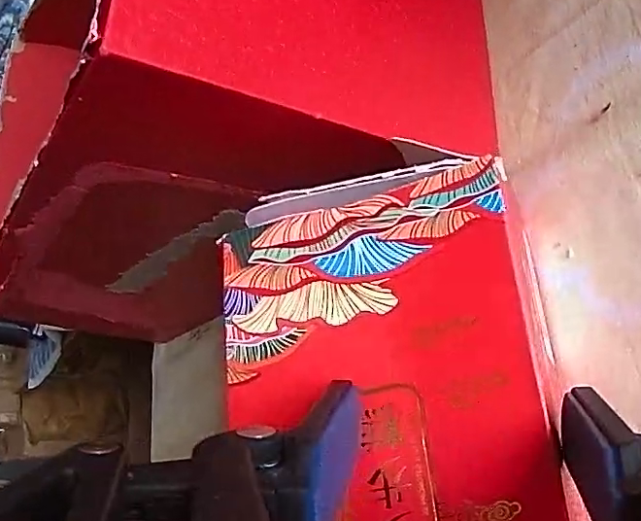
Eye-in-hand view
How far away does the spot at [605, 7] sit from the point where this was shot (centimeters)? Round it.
19 cm
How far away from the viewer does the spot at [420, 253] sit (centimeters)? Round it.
16 cm
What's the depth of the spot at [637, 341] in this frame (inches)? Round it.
7 in
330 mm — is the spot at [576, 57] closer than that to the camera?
Yes
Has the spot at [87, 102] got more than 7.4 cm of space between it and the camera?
Yes
